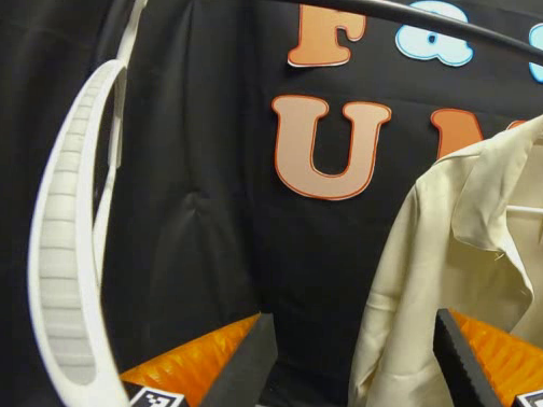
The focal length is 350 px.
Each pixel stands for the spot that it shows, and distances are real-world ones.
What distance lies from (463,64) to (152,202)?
926mm

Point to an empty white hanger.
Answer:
(70, 254)

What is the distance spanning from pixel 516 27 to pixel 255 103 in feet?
2.738

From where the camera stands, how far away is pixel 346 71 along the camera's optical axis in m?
0.845

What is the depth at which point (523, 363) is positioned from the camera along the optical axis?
0.079m

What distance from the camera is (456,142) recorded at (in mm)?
789

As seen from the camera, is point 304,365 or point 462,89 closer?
point 462,89

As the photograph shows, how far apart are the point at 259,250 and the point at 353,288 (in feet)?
1.019

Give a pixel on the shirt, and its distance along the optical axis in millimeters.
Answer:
(529, 286), 259 millimeters

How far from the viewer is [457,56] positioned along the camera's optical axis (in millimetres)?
745

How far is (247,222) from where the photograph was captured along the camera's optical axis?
106.6 centimetres

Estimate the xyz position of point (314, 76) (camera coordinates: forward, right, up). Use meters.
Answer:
(0.878, 0.106, 0.391)

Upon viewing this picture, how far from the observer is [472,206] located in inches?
12.15

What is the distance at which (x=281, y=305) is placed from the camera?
1061 millimetres

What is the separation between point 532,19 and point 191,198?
1209mm

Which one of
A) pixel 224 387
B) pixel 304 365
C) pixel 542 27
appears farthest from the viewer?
pixel 304 365

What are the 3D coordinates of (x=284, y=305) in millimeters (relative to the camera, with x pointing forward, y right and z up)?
(1057, 29, -368)

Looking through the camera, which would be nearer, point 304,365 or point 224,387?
point 224,387

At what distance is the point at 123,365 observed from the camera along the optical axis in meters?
0.702
